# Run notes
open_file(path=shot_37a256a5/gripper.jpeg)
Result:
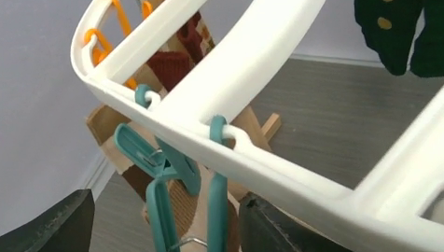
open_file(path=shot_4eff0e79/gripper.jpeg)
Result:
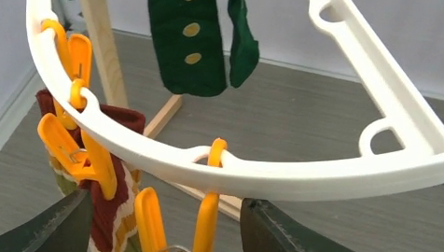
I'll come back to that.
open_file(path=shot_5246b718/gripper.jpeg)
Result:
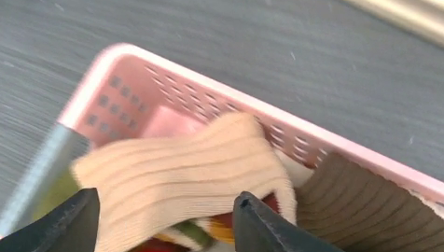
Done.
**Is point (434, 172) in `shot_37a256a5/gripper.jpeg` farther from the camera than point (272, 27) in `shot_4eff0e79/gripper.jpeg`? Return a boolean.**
false

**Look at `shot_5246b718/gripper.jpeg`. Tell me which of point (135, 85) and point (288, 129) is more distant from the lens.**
point (135, 85)

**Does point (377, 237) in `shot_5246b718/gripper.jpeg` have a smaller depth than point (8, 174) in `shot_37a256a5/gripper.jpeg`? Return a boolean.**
true

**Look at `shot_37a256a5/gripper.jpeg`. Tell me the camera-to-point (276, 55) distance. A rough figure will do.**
around 6 in

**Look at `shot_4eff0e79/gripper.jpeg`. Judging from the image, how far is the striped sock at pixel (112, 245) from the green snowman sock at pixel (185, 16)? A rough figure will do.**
around 9 in

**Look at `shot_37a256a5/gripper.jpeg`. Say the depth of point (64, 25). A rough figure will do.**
around 26 in

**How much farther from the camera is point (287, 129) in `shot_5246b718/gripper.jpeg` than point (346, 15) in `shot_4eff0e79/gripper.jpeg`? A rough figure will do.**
3 in

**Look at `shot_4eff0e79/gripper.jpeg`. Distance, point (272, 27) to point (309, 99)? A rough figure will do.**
around 6 in

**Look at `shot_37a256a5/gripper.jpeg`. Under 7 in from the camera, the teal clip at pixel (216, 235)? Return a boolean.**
true

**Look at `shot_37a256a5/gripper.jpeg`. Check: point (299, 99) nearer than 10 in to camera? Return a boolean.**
false

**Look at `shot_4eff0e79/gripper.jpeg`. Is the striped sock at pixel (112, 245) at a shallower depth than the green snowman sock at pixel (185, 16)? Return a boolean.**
true

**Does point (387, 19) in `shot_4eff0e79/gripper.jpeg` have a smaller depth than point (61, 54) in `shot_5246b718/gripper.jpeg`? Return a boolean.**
false

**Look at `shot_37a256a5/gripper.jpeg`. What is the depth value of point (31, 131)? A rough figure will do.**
around 25 in

